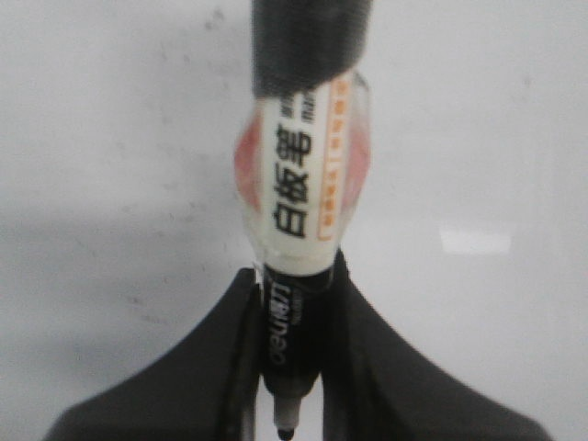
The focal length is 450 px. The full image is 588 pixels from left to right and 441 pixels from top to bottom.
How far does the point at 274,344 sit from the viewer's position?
0.100 m

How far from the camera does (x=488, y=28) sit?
150 millimetres

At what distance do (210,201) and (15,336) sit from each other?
0.147 metres

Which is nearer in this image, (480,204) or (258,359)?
(258,359)

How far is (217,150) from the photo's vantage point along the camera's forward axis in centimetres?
17.9

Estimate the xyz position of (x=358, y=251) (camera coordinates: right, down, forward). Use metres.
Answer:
(0.029, 0.023, 0.202)

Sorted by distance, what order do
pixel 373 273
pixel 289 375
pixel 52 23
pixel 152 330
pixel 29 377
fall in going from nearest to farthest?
pixel 289 375
pixel 52 23
pixel 373 273
pixel 152 330
pixel 29 377

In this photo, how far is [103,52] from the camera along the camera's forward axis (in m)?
0.163

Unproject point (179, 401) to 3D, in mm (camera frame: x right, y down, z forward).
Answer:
(-15, 27, 61)

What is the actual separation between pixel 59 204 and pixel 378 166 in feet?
0.454

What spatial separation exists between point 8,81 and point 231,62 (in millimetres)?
86

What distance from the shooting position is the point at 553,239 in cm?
19.2

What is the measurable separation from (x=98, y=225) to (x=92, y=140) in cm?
4.2

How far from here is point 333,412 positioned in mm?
89

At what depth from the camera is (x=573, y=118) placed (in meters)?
0.164

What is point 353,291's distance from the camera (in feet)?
0.334

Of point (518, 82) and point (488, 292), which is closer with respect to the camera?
point (518, 82)

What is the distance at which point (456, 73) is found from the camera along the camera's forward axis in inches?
6.24

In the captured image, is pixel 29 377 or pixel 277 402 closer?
pixel 277 402

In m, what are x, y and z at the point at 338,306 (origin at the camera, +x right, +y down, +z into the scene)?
(0.009, 0.023, 0.098)

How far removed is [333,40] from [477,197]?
13.7cm

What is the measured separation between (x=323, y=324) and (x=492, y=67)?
11.2 centimetres

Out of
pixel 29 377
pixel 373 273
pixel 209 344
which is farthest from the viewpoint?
pixel 29 377
